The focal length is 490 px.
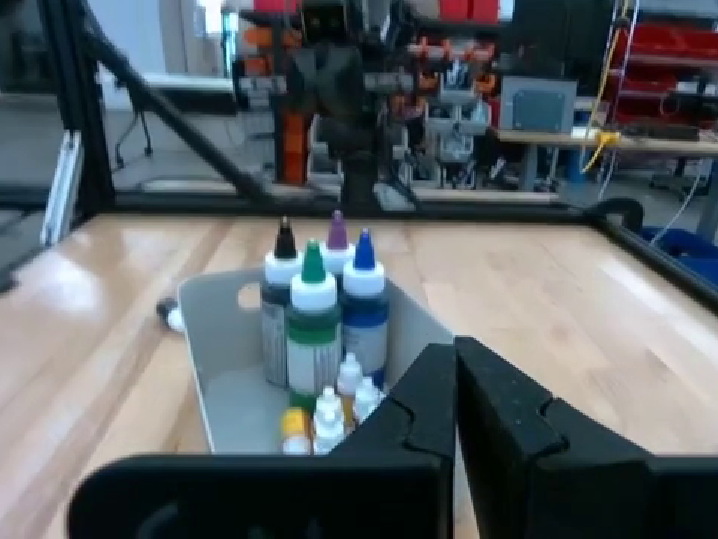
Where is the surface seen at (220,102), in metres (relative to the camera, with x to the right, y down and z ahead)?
(-0.869, -1.060, 3.200)

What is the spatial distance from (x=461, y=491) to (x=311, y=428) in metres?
0.095

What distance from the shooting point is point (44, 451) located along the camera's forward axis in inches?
11.98

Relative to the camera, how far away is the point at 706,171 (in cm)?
315.5

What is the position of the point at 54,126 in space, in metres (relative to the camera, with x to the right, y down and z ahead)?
(-2.120, -1.002, 3.630)

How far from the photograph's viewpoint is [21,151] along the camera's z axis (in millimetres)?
3010

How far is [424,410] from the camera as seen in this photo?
0.232 feet

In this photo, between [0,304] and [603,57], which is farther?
[603,57]

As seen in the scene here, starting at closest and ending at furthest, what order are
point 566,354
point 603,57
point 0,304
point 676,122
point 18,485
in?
1. point 18,485
2. point 566,354
3. point 0,304
4. point 603,57
5. point 676,122

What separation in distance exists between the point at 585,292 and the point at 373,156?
0.336m

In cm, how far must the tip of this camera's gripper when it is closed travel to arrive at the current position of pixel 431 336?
18.7

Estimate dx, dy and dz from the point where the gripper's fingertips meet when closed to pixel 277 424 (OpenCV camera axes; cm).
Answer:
(-7.3, 8.1, 21.4)

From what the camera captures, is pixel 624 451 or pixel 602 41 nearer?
pixel 624 451

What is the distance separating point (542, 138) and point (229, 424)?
1994 mm

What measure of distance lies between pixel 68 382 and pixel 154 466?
0.383 m

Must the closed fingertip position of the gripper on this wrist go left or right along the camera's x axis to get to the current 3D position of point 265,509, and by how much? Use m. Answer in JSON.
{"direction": "left", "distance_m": 0.028}

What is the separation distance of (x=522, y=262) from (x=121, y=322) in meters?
0.439

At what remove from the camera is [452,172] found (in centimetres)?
211.7

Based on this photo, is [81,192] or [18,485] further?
[81,192]

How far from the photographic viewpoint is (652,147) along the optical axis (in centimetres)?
205.5

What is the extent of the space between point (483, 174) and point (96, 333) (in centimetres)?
200.4

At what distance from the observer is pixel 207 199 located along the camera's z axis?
0.703 metres

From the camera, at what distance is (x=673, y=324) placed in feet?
1.511

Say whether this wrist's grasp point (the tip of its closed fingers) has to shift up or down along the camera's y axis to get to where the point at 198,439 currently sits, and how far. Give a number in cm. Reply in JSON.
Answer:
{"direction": "down", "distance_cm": 8.7}

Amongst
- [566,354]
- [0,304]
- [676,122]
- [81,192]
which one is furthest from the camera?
[676,122]

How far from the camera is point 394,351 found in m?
0.338

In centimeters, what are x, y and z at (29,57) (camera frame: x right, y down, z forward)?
(-252.7, -163.3, 401.2)
